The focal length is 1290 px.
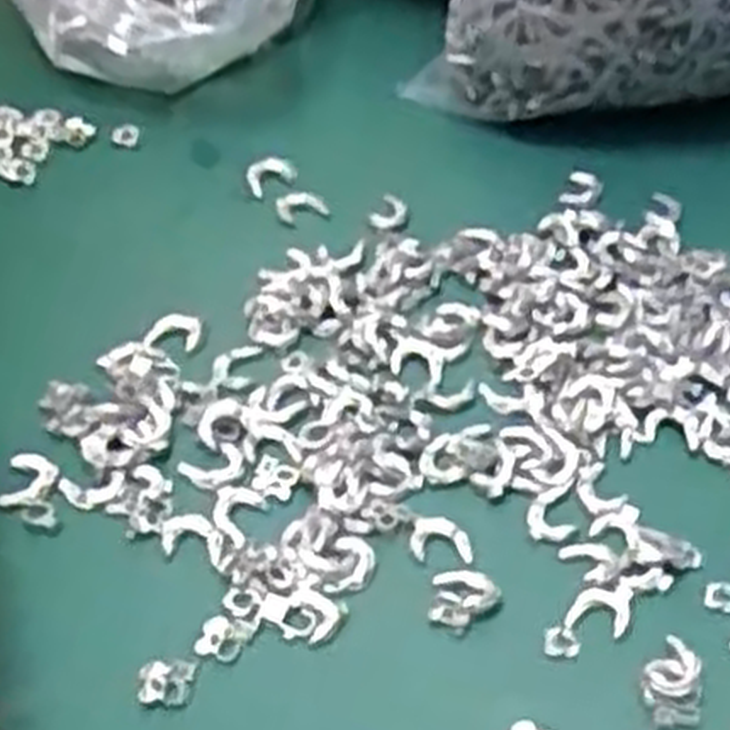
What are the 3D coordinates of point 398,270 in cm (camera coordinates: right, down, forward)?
(1.2, -3.3, 46.0)

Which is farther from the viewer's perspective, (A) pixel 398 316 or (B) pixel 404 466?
(A) pixel 398 316

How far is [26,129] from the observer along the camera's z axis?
0.52 m

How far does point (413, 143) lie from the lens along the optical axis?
52.1 cm

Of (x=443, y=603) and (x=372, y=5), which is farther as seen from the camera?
(x=372, y=5)

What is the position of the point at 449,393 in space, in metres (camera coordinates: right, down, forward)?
(0.028, 0.009, 0.428)

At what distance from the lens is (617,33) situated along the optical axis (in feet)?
1.56

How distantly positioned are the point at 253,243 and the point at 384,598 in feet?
0.53

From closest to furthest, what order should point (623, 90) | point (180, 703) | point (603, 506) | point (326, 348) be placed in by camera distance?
point (180, 703) → point (603, 506) → point (326, 348) → point (623, 90)

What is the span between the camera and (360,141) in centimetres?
52.0

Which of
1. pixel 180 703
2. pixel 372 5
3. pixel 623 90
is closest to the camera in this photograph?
pixel 180 703

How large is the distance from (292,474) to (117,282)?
106mm

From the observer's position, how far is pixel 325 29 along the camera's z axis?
0.57m

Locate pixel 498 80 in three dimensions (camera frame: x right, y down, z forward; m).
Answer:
(0.053, -0.113, 0.509)

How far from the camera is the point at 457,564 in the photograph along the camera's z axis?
382 millimetres

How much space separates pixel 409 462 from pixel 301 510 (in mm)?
37

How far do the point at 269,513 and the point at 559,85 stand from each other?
0.21 meters

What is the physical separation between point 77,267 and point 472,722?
0.723 feet

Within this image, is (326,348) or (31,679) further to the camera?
(326,348)

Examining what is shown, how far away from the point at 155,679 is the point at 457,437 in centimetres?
12.1

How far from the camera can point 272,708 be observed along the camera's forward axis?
0.35 meters

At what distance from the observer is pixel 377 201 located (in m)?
0.49

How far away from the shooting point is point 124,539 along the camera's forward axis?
0.39 m
